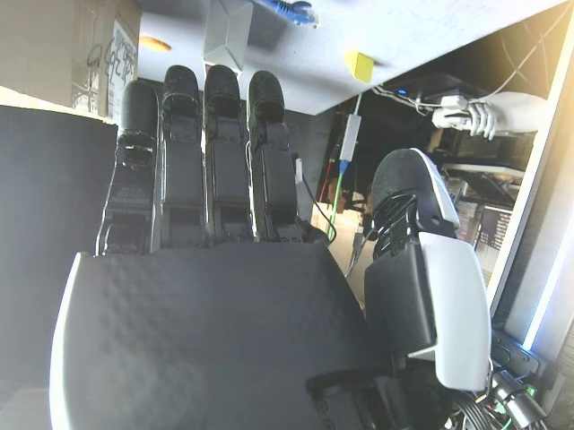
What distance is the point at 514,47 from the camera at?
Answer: 66.7 cm.
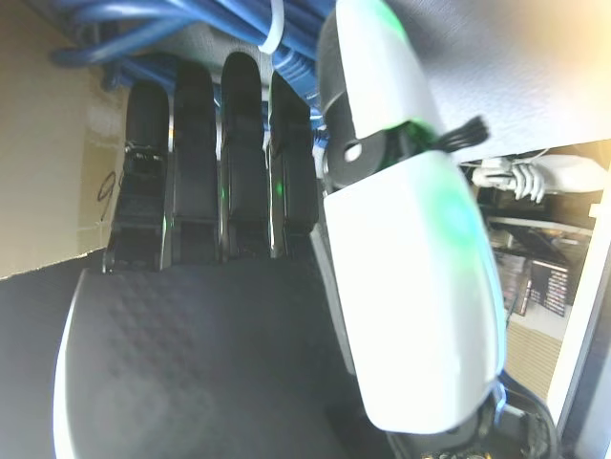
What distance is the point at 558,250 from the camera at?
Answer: 133.5 cm.
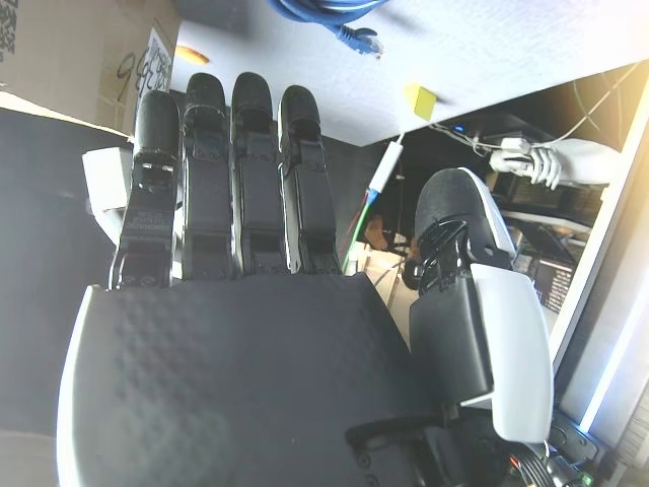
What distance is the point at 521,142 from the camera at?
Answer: 79.4 cm.
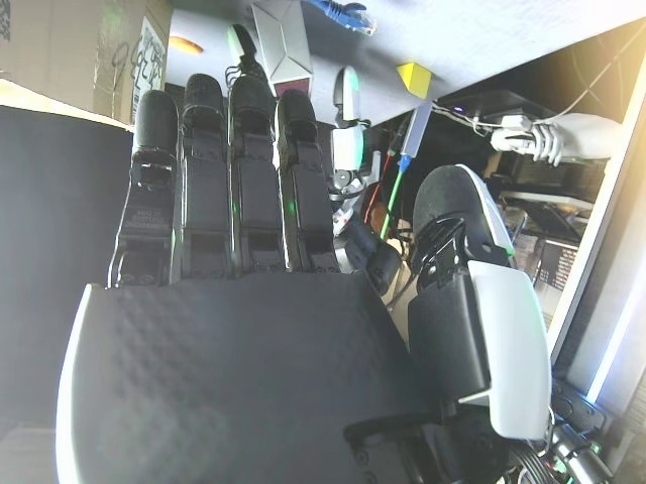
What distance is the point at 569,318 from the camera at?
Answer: 38.5 cm.
